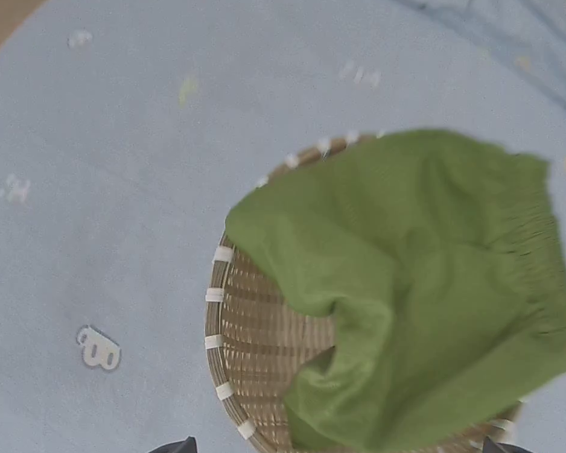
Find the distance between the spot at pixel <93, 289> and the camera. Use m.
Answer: The depth is 0.284 m.
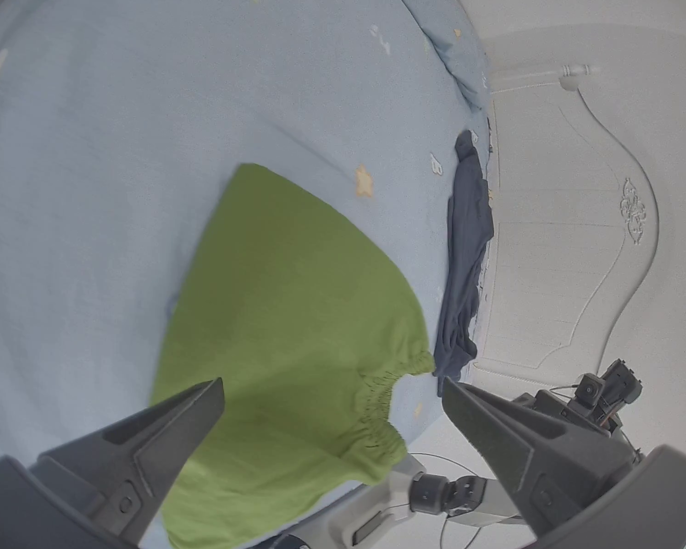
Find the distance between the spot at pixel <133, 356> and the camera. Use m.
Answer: The depth is 0.106 m.
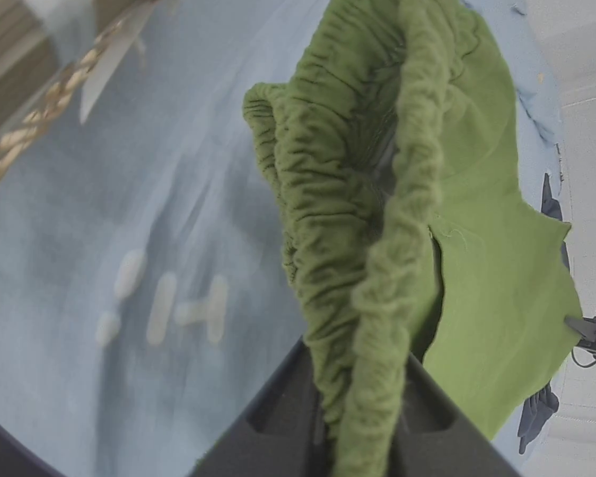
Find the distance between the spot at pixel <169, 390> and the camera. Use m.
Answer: The depth is 0.100 m.
